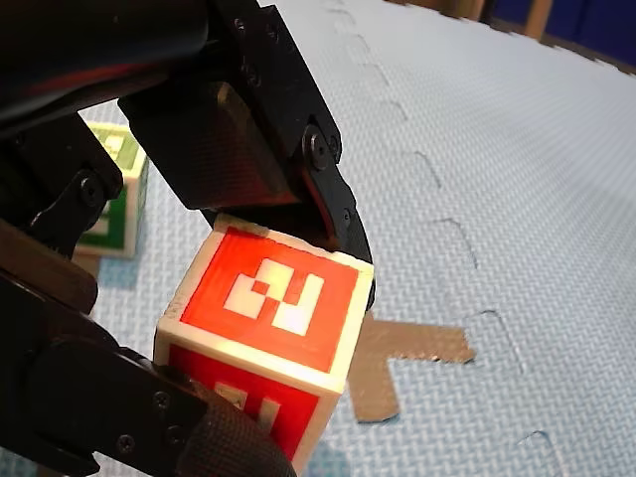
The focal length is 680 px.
(1) Looking at this photo, is the spot at <118, 406> or the spot at <434, 225> farther from where the picture was taken?
Solution: the spot at <434, 225>
(2) Tell me the distance between the spot at <110, 173> and the spot at <323, 198>. Roughly is fine.
Solution: 5 cm
(3) Is the camera more than 20 cm away from the spot at <238, 197>?
Solution: no
(4) For this image, determine the depth of the spot at <612, 212>. Roughly is fine.
Solution: 32 cm
(5) Say which is more distant from the camera: the spot at <344, 160> or the spot at <323, 198>.
Solution: the spot at <344, 160>
